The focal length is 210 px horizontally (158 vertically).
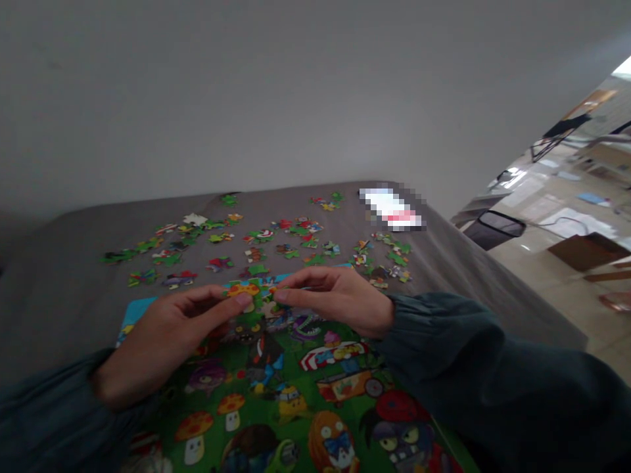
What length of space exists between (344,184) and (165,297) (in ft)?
1.43

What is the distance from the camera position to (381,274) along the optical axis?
326mm

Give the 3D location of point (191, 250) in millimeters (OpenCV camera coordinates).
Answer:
(-188, 29, 316)

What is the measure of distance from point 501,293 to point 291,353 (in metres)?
0.32

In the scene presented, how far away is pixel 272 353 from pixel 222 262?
169 mm

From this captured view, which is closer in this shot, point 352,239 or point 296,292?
point 296,292

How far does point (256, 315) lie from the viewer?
0.20m

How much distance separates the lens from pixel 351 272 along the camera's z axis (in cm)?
22.2

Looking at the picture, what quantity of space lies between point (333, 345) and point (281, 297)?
0.11 m

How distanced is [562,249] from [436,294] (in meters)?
1.97

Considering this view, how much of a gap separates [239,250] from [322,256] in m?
0.13

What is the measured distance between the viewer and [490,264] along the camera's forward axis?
1.185 feet

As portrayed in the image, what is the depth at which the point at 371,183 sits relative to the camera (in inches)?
19.67

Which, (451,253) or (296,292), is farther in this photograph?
(451,253)

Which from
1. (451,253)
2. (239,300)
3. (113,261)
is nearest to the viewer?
(239,300)

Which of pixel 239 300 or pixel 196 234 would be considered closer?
pixel 239 300

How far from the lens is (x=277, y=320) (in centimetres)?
25.4

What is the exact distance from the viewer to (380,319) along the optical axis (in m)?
0.18

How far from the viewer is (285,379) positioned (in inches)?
8.34

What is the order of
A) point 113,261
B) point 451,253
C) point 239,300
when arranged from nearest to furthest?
point 239,300, point 113,261, point 451,253

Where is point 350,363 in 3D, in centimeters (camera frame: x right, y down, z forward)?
(3.8, 18.5, 22.9)

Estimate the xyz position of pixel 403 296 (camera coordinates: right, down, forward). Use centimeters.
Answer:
(8.7, 7.9, 20.9)

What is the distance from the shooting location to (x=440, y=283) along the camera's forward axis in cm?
32.4
